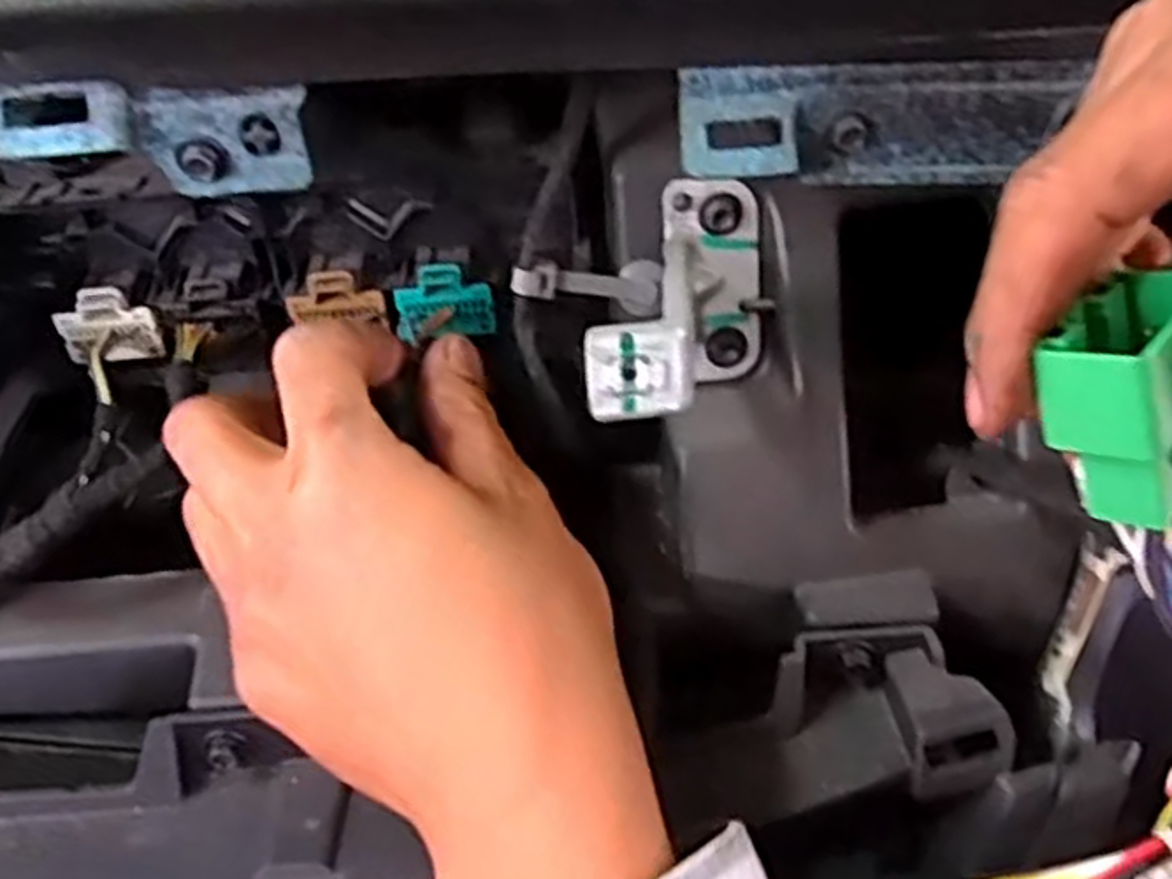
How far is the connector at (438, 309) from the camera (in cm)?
32.5
